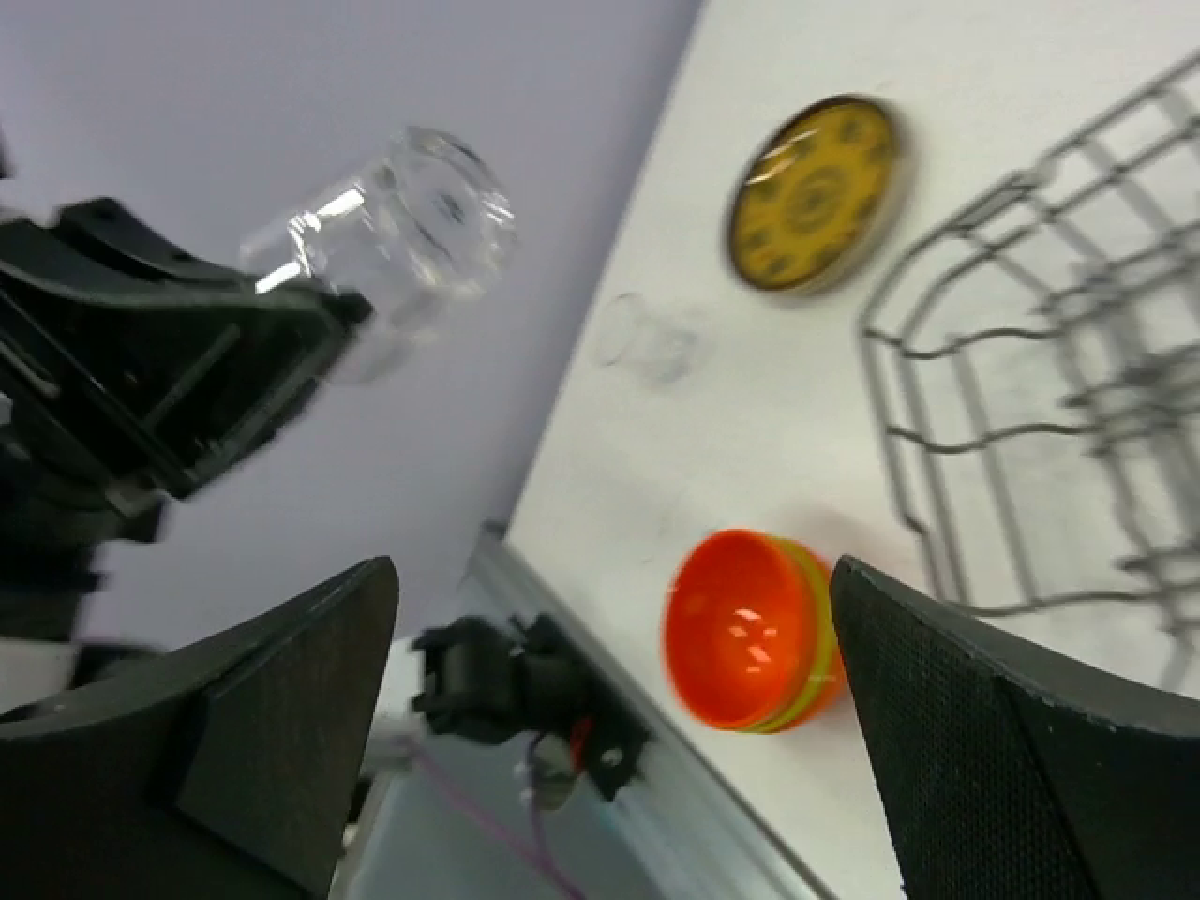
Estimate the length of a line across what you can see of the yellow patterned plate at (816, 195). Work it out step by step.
Real size ~ 14.5 cm
Edge pixels: (767, 290), (863, 99)
Size in pixels = sqrt((863 - 767)**2 + (290 - 99)**2) = 214 px
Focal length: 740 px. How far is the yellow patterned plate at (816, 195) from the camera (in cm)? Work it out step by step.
Distance = focal length * real size / size in pixels = 740 * 14.5 / 214 = 50.1 cm
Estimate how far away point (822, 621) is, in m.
0.38
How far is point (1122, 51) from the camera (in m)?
0.39
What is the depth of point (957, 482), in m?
0.41
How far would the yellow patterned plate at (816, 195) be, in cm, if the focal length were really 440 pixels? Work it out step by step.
Distance = focal length * real size / size in pixels = 440 * 14.5 / 214 = 29.8 cm
